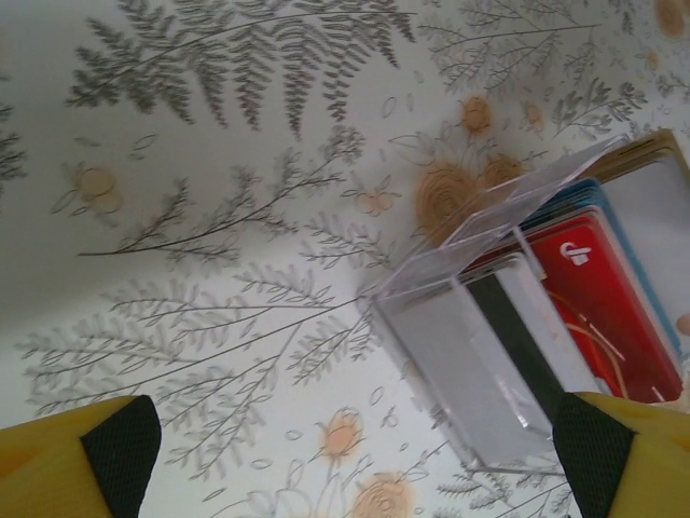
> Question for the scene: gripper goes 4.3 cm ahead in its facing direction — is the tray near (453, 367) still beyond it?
Yes.
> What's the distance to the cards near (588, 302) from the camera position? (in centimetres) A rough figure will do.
17
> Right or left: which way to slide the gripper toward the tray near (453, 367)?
right
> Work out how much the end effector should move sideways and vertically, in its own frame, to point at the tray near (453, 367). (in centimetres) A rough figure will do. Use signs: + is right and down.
(4, 4)
